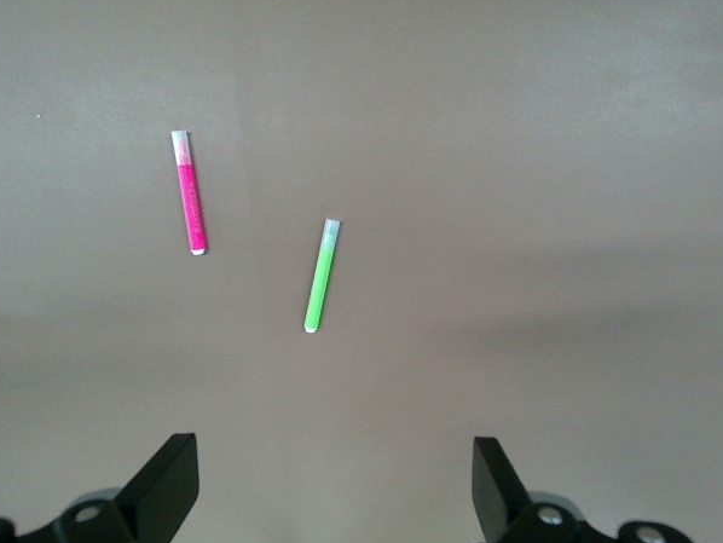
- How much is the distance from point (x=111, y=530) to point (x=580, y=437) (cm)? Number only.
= 59.6
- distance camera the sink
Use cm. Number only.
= No sink in this image.
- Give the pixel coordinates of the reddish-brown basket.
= Not visible.
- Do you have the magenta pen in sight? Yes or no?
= Yes.
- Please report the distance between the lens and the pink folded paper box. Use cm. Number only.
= Not visible.
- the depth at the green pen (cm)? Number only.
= 52.8
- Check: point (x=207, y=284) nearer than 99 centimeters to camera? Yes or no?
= Yes.
